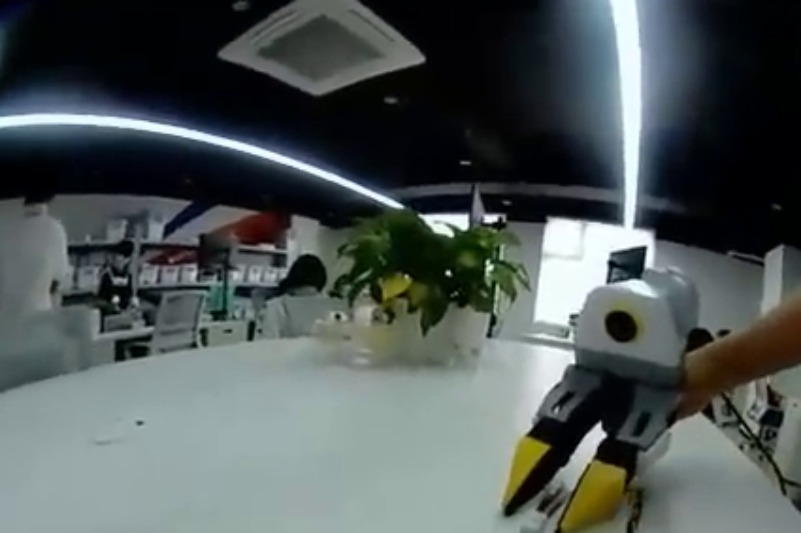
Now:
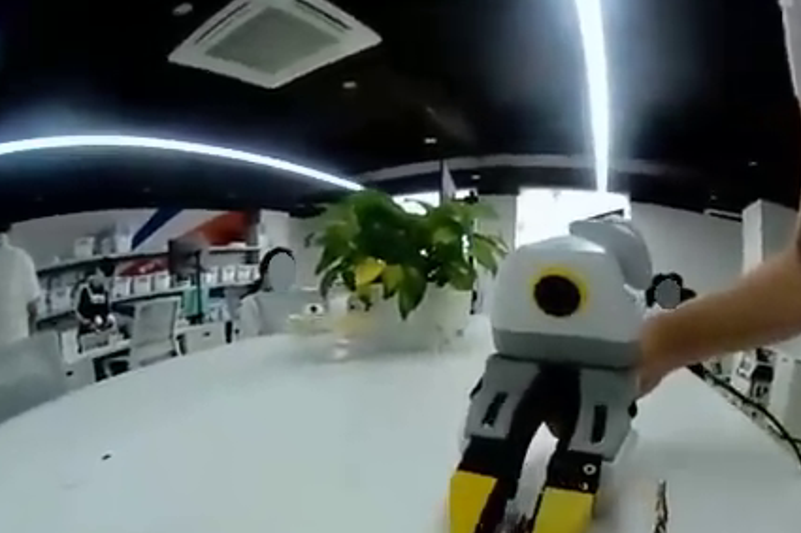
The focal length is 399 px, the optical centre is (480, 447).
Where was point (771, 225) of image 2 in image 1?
[791, 269]
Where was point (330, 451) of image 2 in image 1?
[348, 440]
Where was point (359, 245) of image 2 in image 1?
[388, 260]
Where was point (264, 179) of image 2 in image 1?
[300, 184]
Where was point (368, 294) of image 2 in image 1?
[392, 308]
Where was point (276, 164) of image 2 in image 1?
[312, 171]
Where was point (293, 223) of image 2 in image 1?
[322, 231]
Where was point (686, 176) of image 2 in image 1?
[712, 217]
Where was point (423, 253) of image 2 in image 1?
[447, 273]
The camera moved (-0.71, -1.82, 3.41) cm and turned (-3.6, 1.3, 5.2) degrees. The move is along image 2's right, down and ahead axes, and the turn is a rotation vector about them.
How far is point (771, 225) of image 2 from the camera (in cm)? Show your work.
Match in image 1: (791, 269)
Lens distortion: too large to triangulate
Depth ≈ 291.2 cm
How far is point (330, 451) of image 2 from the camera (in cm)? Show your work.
Match in image 1: (348, 440)
Lens distortion: small
With the camera's turn undone = (348, 440) rotated by (3.6, -1.3, -5.2) degrees = (336, 427)
Parallax in y = 427 - 451 = -24 px
Pixels from centre = 427 - 447 = -20 px
Depth = (focal length * move down - pixels from centre * move ahead) / parallax = (399 * (-1.82) - (-20) * 3.41) / (-24) = (-726.18 - (-68.2)) / (-24) = -657.98 / (-24) = 27.4 cm
